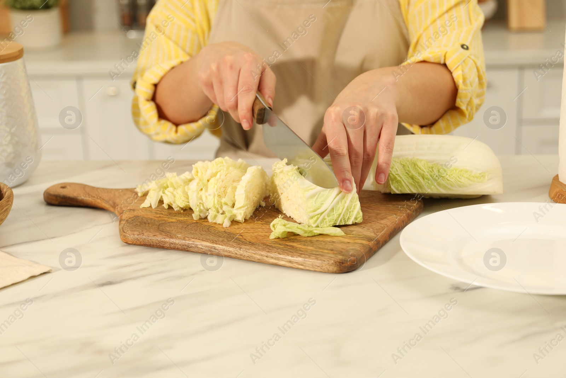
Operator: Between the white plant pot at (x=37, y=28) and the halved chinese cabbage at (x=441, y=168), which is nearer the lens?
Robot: The halved chinese cabbage is the nearer one.
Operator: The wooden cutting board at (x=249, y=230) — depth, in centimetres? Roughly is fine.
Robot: That's 91 centimetres.
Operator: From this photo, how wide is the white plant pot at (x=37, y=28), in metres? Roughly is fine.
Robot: I'd say 0.10 metres.
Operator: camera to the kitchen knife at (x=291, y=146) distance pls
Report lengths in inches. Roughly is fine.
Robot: Roughly 37 inches.
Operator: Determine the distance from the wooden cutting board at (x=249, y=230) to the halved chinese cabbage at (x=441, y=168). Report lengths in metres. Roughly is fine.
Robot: 0.25 metres or so.
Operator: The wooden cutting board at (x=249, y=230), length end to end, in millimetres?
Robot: 401 millimetres end to end.
